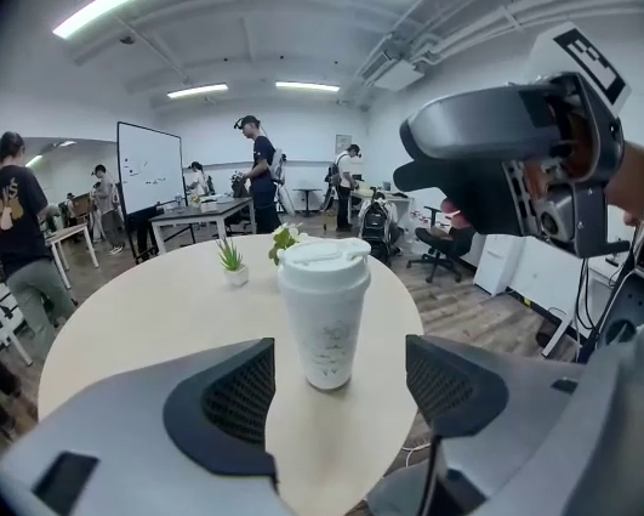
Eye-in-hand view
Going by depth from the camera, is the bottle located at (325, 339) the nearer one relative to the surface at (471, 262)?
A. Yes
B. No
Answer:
A. Yes
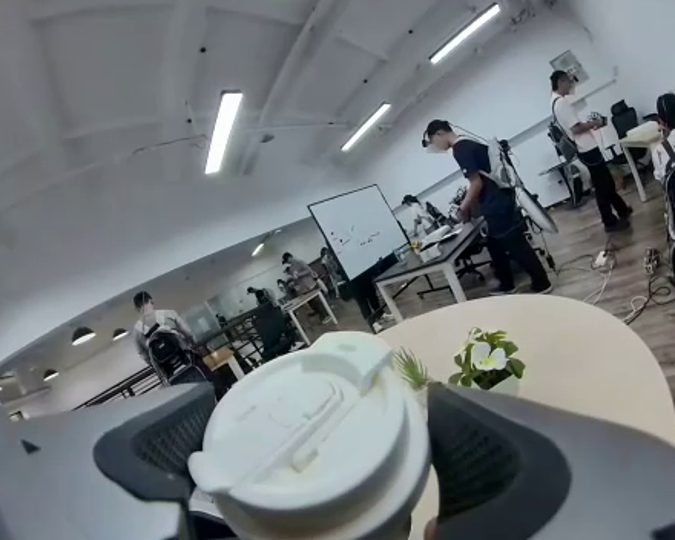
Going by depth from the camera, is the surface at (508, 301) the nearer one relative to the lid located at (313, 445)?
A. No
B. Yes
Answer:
A. No
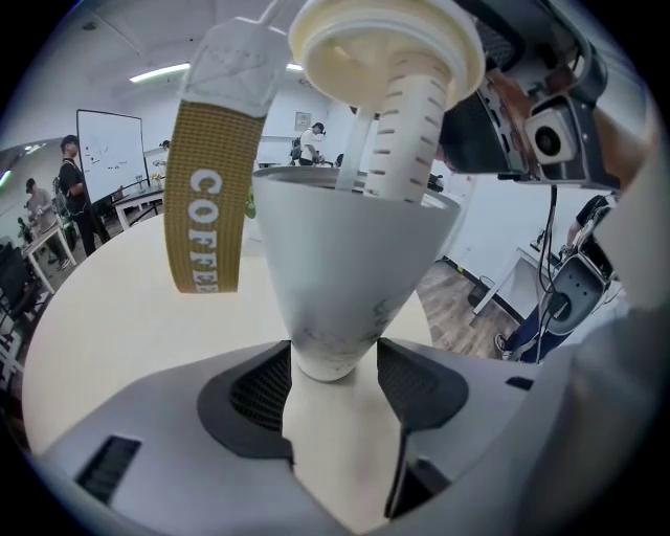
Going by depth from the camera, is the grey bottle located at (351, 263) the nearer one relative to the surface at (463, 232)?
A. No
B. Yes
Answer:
B. Yes
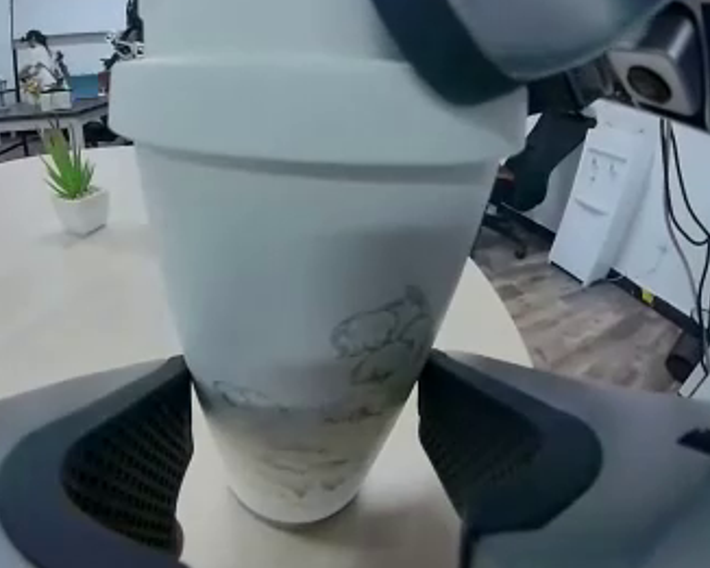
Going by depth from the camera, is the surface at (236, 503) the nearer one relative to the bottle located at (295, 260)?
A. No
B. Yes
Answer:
A. No
